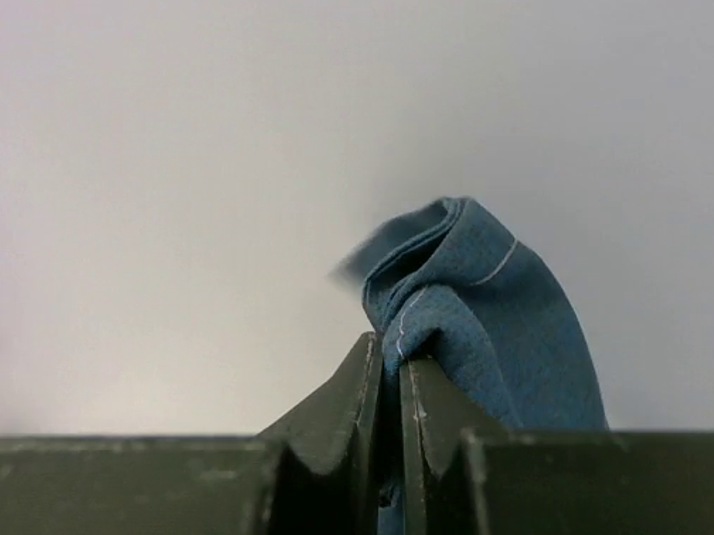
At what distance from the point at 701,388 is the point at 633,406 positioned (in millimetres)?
41

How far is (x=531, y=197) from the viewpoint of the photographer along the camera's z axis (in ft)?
0.958

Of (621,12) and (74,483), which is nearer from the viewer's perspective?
(74,483)

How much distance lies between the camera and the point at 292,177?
0.993ft

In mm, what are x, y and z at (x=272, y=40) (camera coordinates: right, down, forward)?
(-42, -115, 284)

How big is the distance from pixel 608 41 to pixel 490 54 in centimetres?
5.5

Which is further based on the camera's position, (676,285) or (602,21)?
(676,285)

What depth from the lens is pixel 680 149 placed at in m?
0.256

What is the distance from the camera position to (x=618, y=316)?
1.016 ft

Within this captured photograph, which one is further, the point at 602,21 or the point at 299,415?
the point at 602,21

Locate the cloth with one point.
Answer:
(488, 312)

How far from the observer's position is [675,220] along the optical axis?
0.883 feet

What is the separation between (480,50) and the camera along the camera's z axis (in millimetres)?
268

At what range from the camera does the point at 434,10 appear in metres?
0.268

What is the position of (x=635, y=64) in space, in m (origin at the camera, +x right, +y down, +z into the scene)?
(0.132, -0.096, 0.254)

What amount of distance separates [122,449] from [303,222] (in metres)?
0.277

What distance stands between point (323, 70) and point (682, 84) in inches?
6.79

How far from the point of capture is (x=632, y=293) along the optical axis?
0.299 meters
